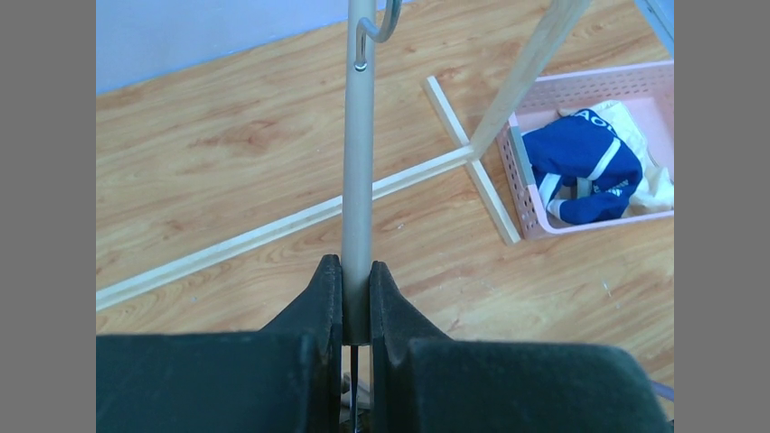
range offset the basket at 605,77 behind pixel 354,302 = 42 centimeters
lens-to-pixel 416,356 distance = 4 centimeters
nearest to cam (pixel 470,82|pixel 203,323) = pixel 203,323
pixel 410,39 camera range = 63 centimeters
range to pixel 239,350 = 3 centimeters
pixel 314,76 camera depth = 59 centimeters
